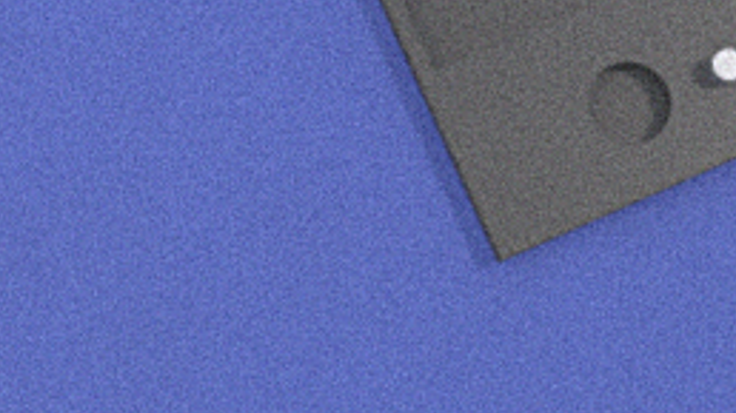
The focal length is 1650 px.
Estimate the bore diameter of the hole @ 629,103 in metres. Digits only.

0.027

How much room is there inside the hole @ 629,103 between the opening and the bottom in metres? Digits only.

0.009

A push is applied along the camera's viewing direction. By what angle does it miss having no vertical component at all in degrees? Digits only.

84

